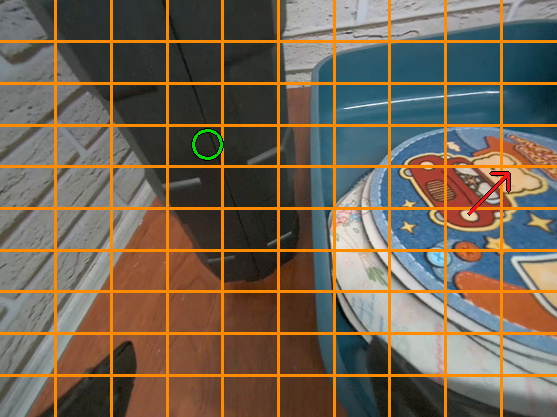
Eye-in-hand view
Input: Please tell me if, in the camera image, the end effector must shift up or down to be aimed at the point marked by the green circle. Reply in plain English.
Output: To face the point marked by the green circle head-on, the arm should shift in its camera frame up.
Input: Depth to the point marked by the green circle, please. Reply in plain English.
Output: Seen from the camera, the point marked by the green circle lies at a depth of 91 millimetres.
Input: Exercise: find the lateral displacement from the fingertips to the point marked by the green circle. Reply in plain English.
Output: The lateral offset of the point marked by the green circle from the gripper fingertips is 18 millimetres to the left.
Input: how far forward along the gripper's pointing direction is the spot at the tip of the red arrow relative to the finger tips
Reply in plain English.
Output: The approach-axis offset between the TCP and the spot at the tip of the red arrow is 108 millimetres.
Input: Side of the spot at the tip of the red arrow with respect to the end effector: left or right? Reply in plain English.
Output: To line up with the spot at the tip of the red arrow, the gripper must shift right.
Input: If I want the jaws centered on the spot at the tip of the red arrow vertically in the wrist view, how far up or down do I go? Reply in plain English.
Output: The vertical component of the spot at the tip of the red arrow's offset from the gripper axis, in the wrist image, is 34 millimetres up.
